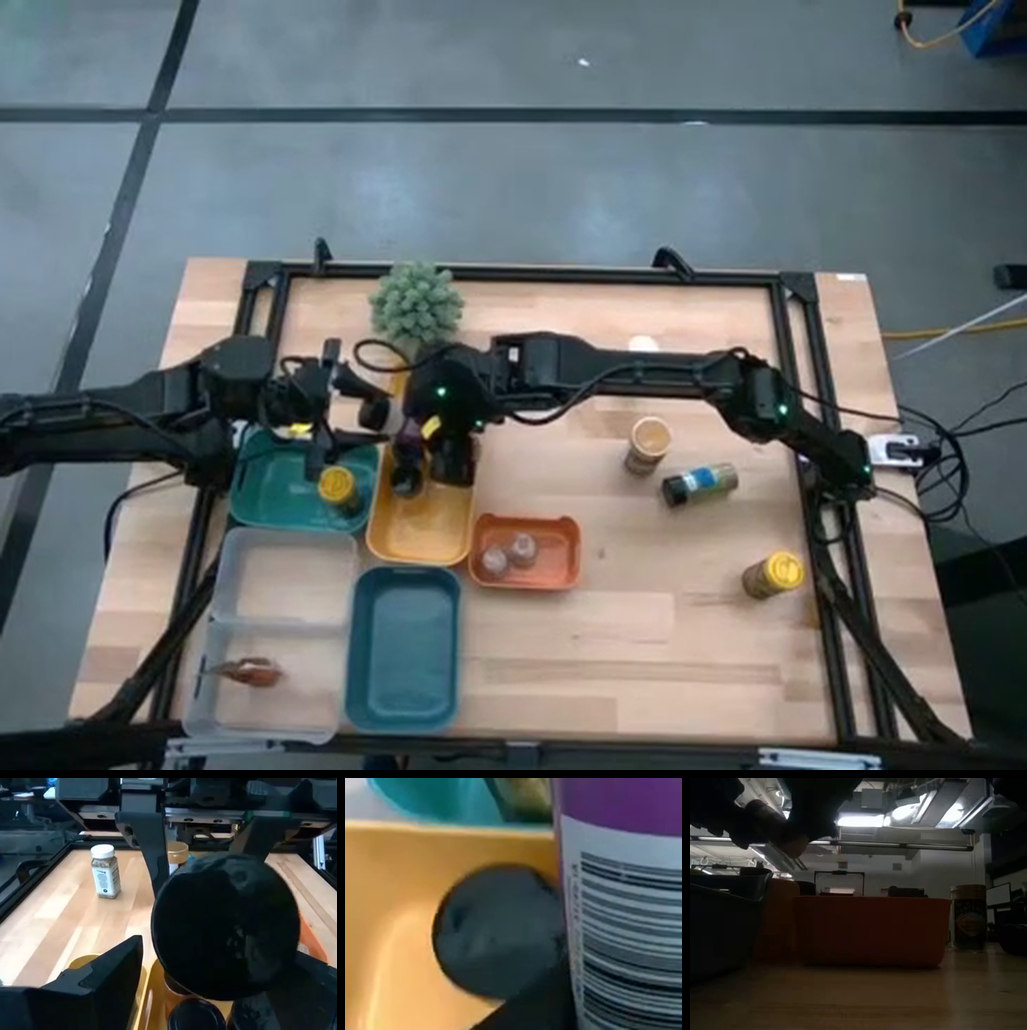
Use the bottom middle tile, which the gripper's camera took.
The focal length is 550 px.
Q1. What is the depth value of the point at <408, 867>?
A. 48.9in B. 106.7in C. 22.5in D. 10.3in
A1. D. 10.3in

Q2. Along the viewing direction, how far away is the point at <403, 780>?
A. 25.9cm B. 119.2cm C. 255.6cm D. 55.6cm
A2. A. 25.9cm

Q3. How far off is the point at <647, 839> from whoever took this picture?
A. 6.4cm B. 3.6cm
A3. A. 6.4cm

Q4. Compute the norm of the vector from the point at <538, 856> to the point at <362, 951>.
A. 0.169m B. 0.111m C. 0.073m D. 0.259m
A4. B. 0.111m

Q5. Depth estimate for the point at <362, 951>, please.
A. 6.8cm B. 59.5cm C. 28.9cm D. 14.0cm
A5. C. 28.9cm

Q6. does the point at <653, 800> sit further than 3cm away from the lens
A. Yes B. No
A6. A. Yes

